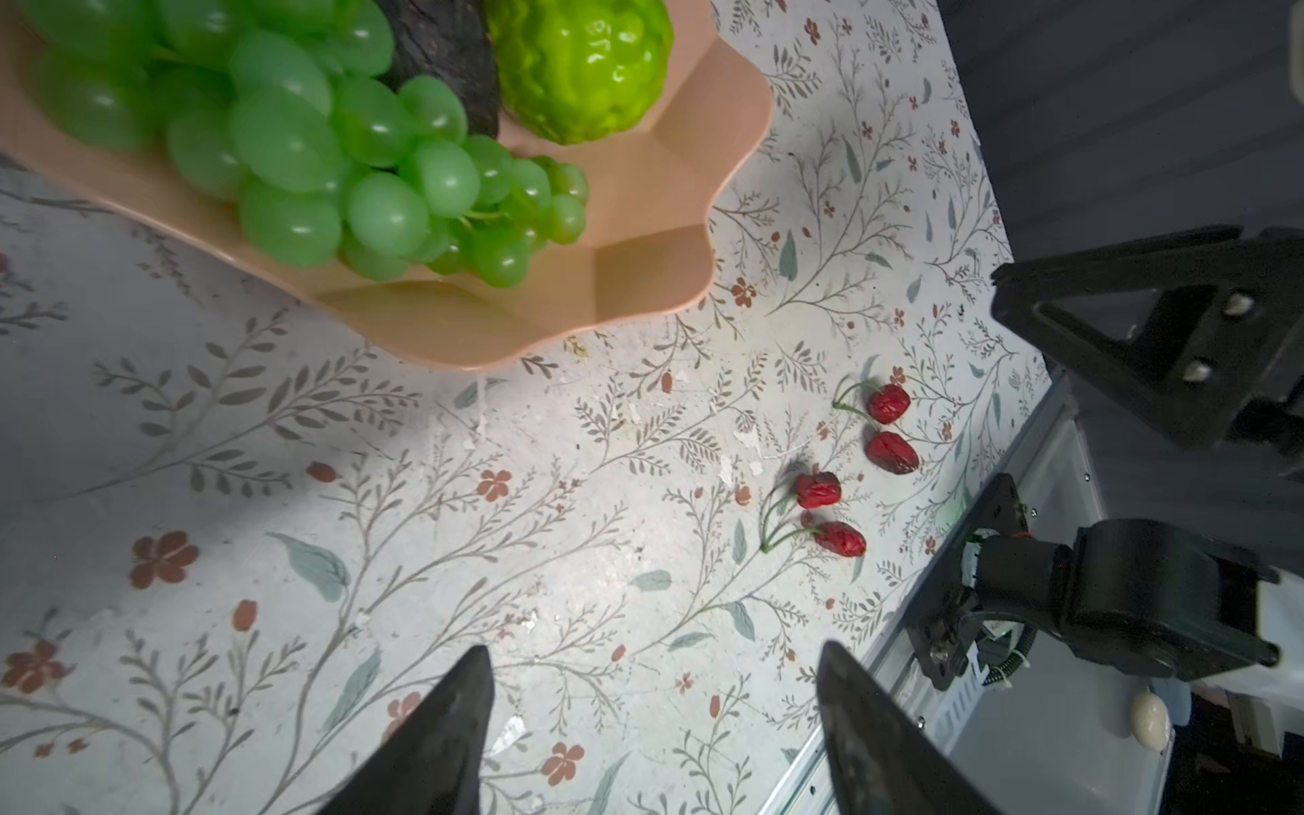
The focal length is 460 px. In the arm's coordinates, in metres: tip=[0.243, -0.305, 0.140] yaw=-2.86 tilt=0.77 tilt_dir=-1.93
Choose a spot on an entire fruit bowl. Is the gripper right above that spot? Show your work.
Entire fruit bowl: pixel (636, 269)
Where the gripper would land: (503, 566)
Offset right in the picture ≈ 0.038 m
Offset up in the picture ≈ 0.116 m
Picture right, in the arm's axes = (cos(yaw), sin(yaw)) = (cos(-2.86), sin(-2.86)) = (-0.961, -0.278)
Picture up, in the arm's axes = (-sin(yaw), cos(yaw)) = (0.278, -0.961)
Move = offset right · picture right + offset up · picture up = 0.038 · (-0.961, -0.278) + 0.116 · (0.278, -0.961) = (-0.004, -0.122) m
New position = tip + move = (0.243, -0.305) + (-0.004, -0.122) = (0.239, -0.427) m
Length of the move = √((-0.004)² + (-0.122)²) = 0.122 m
Lined up (within 0.02 m)? 0.122 ≥ 0.02, so no
